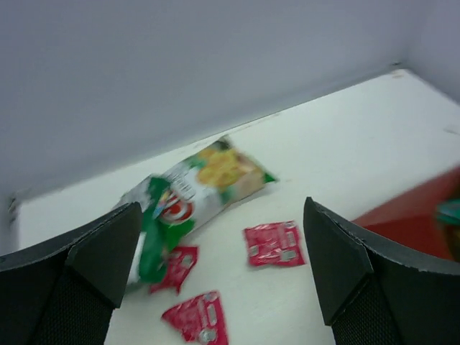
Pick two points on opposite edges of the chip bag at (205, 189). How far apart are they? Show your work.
Actual size ≈ 12.4 cm
Opposite edges: (185, 159), (220, 211)
Size in pixels = √((220 − 185)² + (211 − 159)²) = 63 px
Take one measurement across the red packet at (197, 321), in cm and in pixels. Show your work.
Actual size ≈ 8.1 cm
Opposite edges: (173, 326), (223, 317)
Size in pixels = √((223 − 173)² + (326 − 317)²) = 51 px
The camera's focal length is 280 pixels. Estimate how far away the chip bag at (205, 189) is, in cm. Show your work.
Depth = focal length × actual size ÷ size in pixels = 280 × 12.4 ÷ 63 = 55.1 cm
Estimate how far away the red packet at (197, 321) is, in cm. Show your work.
Depth = focal length × actual size ÷ size in pixels = 280 × 8.1 ÷ 51 = 44.5 cm
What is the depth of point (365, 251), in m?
0.08
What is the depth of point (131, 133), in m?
0.66
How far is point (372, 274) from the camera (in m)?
0.07
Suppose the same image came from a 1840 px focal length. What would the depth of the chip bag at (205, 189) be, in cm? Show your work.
Depth = focal length × actual size ÷ size in pixels = 1840 × 12.4 ÷ 63 = 362.2 cm
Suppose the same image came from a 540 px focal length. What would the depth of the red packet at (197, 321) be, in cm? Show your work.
Depth = focal length × actual size ÷ size in pixels = 540 × 8.1 ÷ 51 = 85.8 cm
